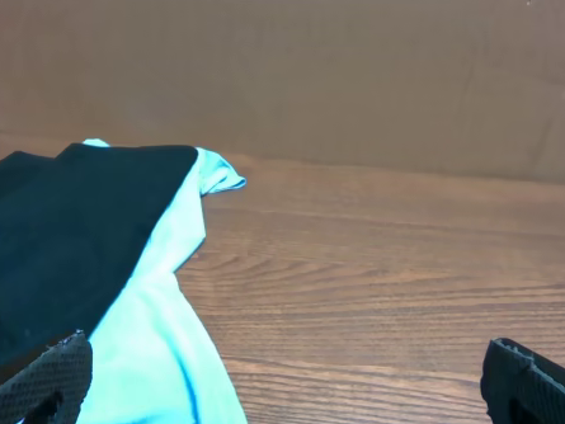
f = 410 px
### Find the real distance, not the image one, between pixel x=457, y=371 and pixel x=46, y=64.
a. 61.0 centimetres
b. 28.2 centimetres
a. 61.0 centimetres

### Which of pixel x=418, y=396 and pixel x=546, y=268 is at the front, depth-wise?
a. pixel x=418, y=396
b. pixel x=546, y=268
a. pixel x=418, y=396

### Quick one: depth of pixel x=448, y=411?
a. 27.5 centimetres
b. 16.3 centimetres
a. 27.5 centimetres

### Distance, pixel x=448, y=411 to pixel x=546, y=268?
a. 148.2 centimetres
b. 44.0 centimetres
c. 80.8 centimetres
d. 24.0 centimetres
d. 24.0 centimetres

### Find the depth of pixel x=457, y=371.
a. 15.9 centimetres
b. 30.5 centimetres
b. 30.5 centimetres

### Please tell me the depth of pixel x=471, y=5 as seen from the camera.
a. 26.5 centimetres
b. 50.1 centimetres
b. 50.1 centimetres

